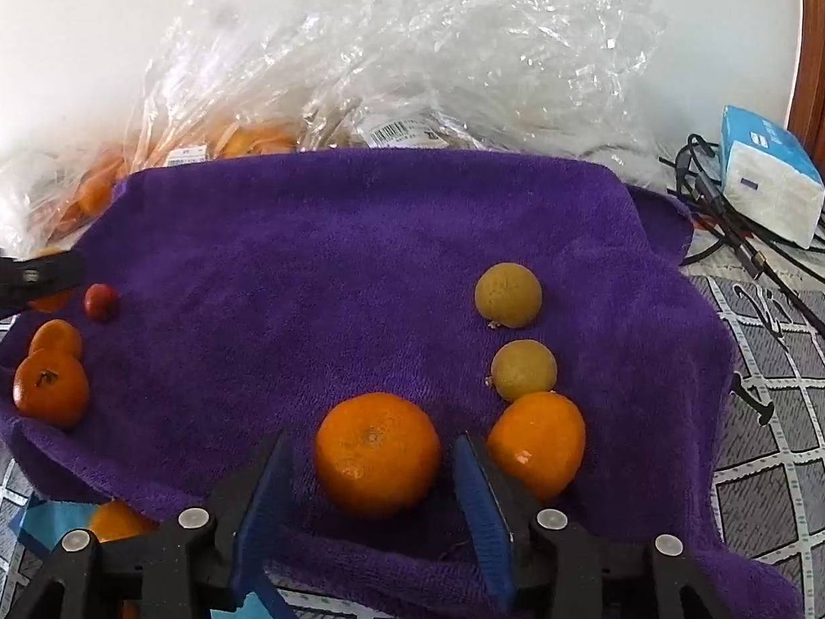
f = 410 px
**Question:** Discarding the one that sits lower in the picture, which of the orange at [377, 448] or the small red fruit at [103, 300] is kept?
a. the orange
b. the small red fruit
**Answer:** b

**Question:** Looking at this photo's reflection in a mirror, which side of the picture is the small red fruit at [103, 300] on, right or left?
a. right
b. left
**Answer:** a

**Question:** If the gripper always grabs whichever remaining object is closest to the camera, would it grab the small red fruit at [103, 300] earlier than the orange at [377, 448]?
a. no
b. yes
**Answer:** a

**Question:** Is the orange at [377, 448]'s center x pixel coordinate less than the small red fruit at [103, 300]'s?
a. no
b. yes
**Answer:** a

